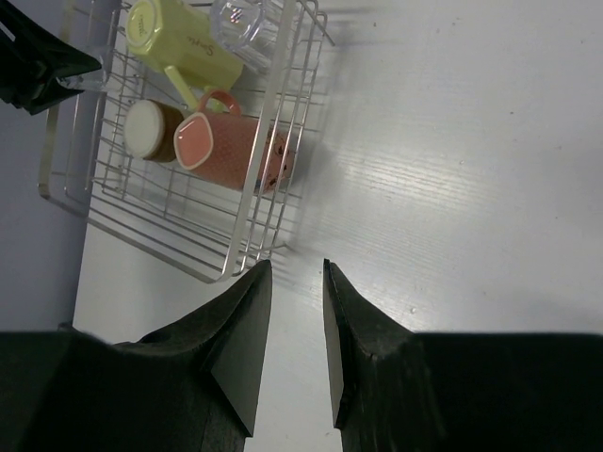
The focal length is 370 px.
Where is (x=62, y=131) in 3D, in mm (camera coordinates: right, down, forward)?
(-428, -161, 636)

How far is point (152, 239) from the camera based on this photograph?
57.0cm

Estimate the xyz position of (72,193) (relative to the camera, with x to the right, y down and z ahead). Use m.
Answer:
(-0.439, -0.056, 0.679)

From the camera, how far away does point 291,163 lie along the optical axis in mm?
417

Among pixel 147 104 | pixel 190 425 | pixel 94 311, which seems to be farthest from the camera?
pixel 94 311

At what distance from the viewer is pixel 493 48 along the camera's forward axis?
0.324 m

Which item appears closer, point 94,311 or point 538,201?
point 538,201

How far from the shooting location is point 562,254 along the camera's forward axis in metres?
0.295

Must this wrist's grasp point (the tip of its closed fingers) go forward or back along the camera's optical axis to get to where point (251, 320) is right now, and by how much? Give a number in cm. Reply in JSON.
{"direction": "back", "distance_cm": 4.7}

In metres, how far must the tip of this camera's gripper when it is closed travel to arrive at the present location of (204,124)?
0.231

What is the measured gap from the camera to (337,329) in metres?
0.081

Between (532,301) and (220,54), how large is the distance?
397 millimetres

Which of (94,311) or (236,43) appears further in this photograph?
(94,311)

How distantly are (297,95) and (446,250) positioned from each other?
0.240 metres

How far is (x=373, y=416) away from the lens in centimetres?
5.1

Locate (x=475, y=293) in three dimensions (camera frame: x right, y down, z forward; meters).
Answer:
(0.149, 0.062, 0.330)

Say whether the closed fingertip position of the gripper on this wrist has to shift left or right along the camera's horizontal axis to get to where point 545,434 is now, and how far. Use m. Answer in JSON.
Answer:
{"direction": "right", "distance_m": 0.024}

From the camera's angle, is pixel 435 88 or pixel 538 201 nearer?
pixel 538 201

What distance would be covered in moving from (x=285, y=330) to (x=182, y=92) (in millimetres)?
293

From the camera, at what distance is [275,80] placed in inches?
12.70

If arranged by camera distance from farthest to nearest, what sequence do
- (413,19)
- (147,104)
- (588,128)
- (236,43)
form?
(147,104), (413,19), (236,43), (588,128)

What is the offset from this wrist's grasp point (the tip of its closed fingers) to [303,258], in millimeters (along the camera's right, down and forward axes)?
(-1, 21, 279)

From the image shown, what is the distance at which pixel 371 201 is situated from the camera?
384mm

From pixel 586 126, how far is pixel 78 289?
800 mm

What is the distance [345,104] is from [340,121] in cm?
2.0

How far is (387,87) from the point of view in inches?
14.80

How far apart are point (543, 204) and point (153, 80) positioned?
1.832 ft
